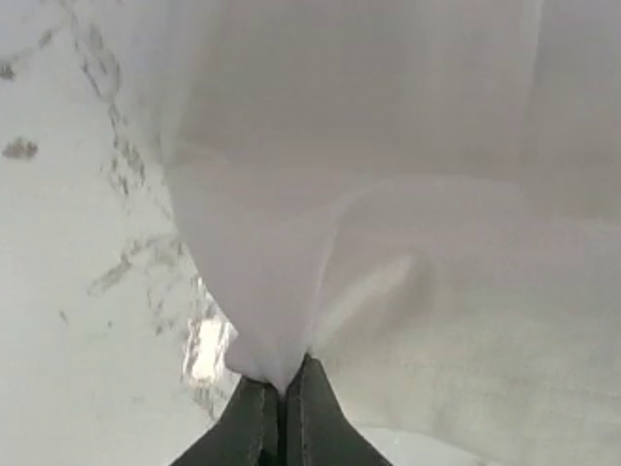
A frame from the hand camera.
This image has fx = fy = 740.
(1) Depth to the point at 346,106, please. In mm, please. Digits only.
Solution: 267
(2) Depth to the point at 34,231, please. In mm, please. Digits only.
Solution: 252
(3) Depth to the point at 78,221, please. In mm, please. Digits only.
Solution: 255
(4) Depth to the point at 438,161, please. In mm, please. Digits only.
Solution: 284
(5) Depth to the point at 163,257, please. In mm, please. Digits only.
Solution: 269
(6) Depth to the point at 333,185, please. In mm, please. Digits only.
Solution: 271
